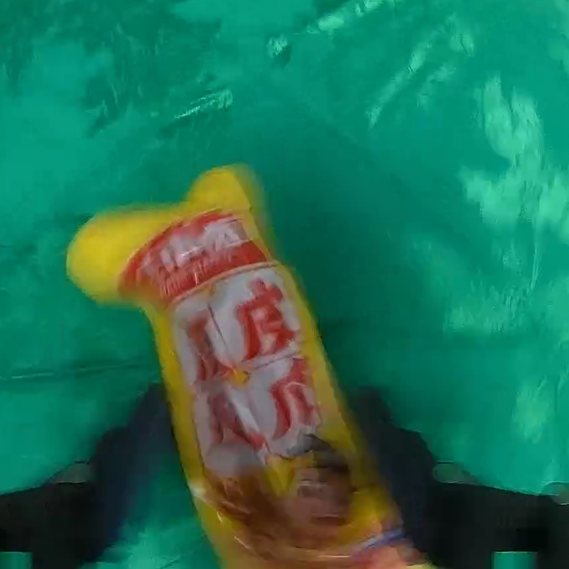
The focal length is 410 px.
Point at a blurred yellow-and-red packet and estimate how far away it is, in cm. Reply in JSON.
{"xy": [264, 400], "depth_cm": 10.0}
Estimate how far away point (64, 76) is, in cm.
16.4
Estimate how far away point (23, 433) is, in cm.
12.7
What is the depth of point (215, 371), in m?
0.105
